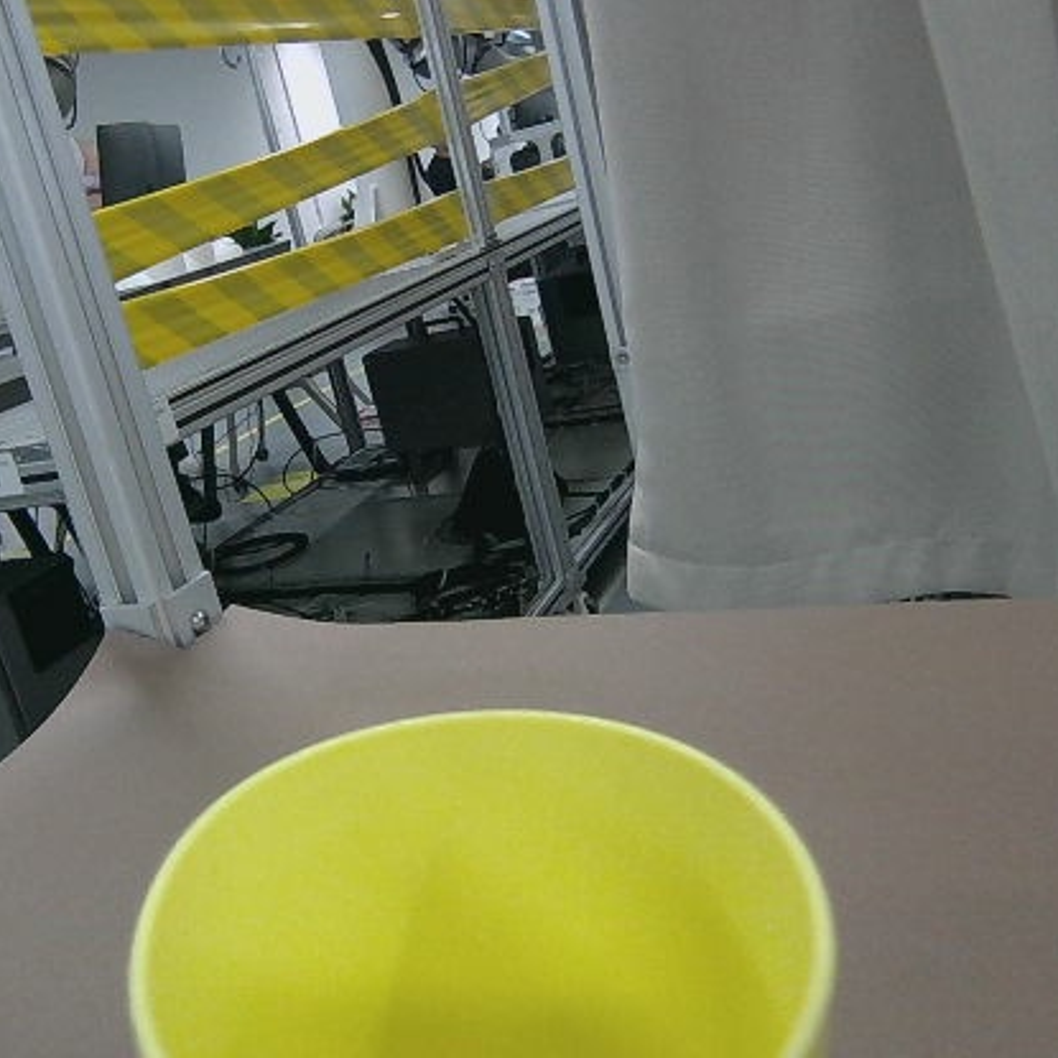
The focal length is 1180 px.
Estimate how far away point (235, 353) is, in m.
1.588
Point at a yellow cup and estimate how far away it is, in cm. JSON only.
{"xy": [455, 949], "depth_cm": 19.0}
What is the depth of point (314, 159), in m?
1.837
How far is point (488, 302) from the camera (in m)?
2.295
